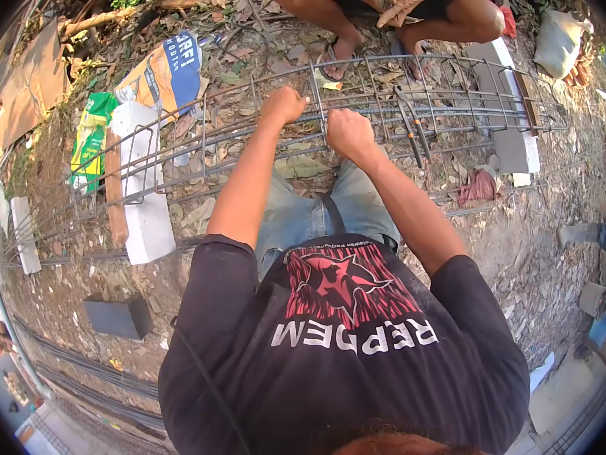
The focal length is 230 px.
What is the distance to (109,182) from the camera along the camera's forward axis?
550 mm

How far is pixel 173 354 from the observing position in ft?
0.65

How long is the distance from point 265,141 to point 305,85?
0.49 meters

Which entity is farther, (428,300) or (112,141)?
(112,141)

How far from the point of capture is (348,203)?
55.8 centimetres

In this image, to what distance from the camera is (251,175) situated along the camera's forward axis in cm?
36.1

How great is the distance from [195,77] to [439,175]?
3.307ft

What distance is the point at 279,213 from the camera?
22.49 inches

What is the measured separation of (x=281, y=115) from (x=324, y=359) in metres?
0.40

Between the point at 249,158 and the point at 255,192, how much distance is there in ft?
0.20

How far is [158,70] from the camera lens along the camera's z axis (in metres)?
0.64

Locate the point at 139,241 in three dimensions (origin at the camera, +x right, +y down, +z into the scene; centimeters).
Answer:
(-54.4, 5.0, 63.9)

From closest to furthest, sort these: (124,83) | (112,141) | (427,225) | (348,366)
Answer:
(348,366), (427,225), (112,141), (124,83)

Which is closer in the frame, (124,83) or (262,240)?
(262,240)

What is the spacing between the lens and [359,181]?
0.60m

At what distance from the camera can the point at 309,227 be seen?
55.6cm

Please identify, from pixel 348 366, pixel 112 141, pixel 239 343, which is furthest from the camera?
pixel 112 141

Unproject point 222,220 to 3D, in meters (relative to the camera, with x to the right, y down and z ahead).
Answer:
(-0.119, -0.010, 0.331)

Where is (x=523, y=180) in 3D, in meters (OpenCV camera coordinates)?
(1.055, -0.218, 0.718)

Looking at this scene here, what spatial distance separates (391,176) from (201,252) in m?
0.32

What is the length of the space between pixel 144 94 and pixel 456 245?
3.767 feet

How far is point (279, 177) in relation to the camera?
2.230 feet

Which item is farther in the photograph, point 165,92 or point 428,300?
point 165,92
